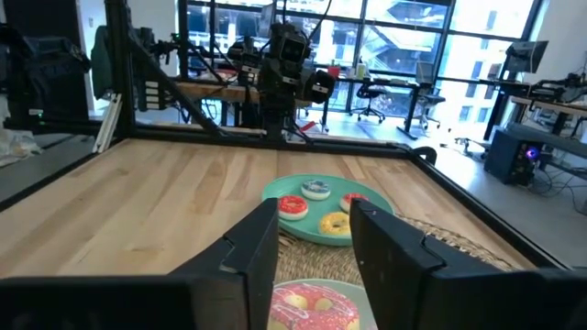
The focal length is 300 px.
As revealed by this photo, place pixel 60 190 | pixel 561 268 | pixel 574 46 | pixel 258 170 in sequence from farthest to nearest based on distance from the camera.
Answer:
pixel 574 46, pixel 258 170, pixel 60 190, pixel 561 268

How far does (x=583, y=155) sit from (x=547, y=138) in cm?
36.4

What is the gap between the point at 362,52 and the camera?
442.0 cm

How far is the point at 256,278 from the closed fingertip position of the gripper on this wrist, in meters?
0.05

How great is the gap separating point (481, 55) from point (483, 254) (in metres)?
4.93

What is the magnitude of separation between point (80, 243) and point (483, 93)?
5.29 metres

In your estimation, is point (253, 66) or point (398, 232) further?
point (253, 66)

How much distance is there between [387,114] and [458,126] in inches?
43.68

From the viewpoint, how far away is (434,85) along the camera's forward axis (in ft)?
14.77

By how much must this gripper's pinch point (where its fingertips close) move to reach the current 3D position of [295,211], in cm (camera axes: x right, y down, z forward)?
(-0.5, 4.9, 31.4)

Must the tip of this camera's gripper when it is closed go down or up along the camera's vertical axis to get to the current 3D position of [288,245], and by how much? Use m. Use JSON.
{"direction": "down", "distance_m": 0.087}

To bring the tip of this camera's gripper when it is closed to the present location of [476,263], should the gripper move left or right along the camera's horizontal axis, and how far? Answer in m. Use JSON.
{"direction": "right", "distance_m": 0.029}

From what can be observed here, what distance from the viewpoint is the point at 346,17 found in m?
4.28

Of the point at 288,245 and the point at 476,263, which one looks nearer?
the point at 476,263

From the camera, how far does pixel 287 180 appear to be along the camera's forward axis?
1.696 ft

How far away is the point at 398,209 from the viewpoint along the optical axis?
0.52 m

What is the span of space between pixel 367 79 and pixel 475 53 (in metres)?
1.66

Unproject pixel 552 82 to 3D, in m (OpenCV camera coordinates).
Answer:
(2.711, -0.834, 3.061)

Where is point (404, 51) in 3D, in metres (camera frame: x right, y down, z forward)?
(1.669, -1.644, 4.370)

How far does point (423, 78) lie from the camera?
14.535ft

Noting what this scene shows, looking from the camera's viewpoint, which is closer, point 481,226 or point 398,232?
point 398,232

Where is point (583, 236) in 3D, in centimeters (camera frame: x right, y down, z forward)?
(218.7, 54.5, 221.1)

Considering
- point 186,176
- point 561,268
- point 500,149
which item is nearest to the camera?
point 561,268

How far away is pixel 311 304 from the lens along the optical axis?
258mm

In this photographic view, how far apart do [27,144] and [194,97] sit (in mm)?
1093

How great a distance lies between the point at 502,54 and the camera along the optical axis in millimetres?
4274

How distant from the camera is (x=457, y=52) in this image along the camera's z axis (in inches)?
170.37
